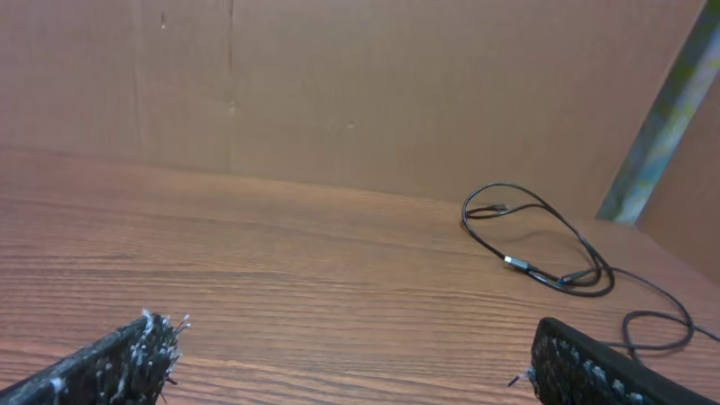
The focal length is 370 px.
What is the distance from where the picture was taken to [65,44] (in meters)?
0.542

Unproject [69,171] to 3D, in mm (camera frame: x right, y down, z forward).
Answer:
(-440, -44, 553)

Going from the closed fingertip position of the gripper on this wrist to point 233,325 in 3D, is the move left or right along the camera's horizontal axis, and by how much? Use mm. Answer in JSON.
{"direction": "left", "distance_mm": 111}

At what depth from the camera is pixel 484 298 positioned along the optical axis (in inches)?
16.35

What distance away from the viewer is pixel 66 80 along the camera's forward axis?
564 millimetres

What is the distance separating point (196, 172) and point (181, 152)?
0.043m

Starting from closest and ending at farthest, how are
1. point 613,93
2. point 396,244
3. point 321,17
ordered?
1. point 396,244
2. point 321,17
3. point 613,93

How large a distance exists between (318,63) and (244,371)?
43.9cm

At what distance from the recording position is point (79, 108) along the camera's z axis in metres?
0.582

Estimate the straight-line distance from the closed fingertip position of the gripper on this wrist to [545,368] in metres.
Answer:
0.047

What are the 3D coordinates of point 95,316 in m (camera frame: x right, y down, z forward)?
(-0.229, 0.102, 0.317)

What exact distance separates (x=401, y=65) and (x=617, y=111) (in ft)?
1.199

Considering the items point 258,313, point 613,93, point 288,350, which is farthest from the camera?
point 613,93

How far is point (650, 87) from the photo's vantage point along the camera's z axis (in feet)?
1.892

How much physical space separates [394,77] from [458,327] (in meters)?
0.380

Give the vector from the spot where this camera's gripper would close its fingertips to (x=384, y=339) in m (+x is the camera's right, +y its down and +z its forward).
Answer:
(0.026, 0.094, 0.245)

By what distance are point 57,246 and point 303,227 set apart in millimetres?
275

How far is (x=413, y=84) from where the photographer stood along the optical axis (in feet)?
1.878

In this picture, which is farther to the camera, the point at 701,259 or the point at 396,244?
the point at 701,259

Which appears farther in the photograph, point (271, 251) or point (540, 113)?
point (540, 113)

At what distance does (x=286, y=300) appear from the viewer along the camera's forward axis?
0.369 metres

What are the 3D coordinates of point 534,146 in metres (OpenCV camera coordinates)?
(0.302, -0.091, 0.617)

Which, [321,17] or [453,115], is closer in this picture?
[321,17]

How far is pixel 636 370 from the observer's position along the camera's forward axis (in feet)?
0.214

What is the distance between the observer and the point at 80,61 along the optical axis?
552mm

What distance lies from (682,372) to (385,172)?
1.458ft

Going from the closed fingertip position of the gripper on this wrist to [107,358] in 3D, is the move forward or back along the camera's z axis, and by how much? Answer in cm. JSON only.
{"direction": "back", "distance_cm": 2.5}
